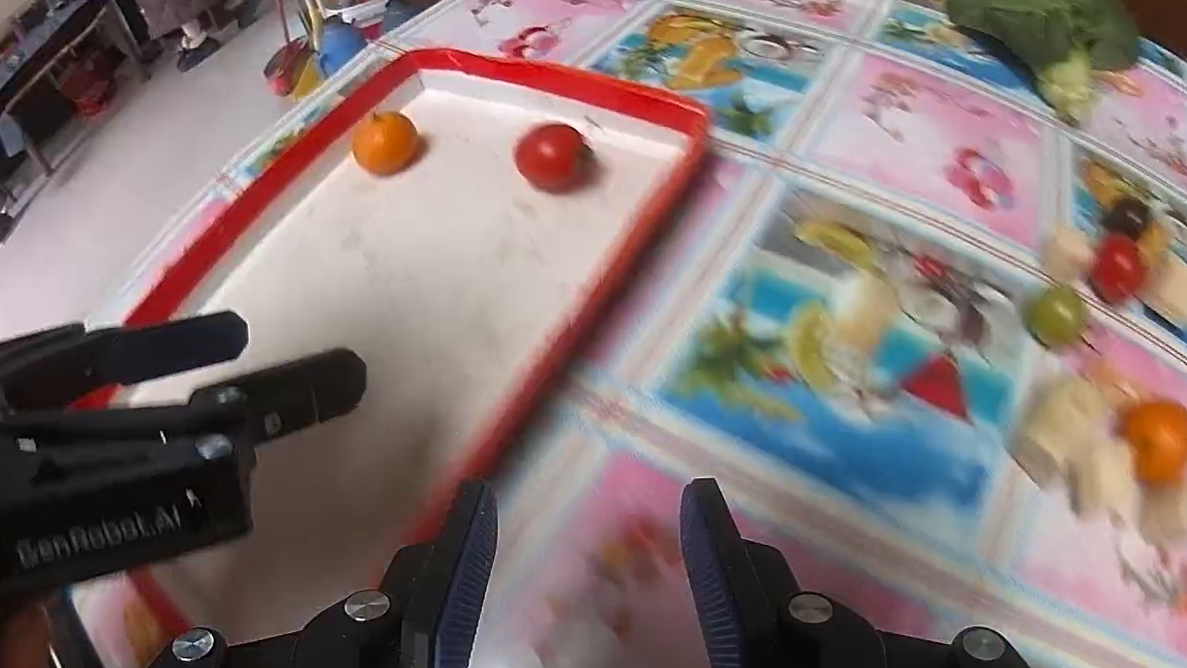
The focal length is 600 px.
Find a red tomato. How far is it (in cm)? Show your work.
Location: (550, 154)
Edge pixels: (524, 177), (583, 137)
Span in pixels = √((583 - 524)² + (177 - 137)²) = 71 px
True span ≈ 3.2 cm
Distance from the camera = focal length × true span / span in pixels = 600 × 3.2 / 71 = 27.0 cm
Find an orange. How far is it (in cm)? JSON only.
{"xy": [383, 145], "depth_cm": 28.0}
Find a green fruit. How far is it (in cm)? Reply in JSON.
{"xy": [1056, 316], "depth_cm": 17.6}
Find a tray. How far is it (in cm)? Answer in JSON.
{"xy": [465, 281], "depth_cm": 24.7}
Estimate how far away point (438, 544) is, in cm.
9.5
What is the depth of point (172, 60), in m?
2.650
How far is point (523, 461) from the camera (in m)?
0.201
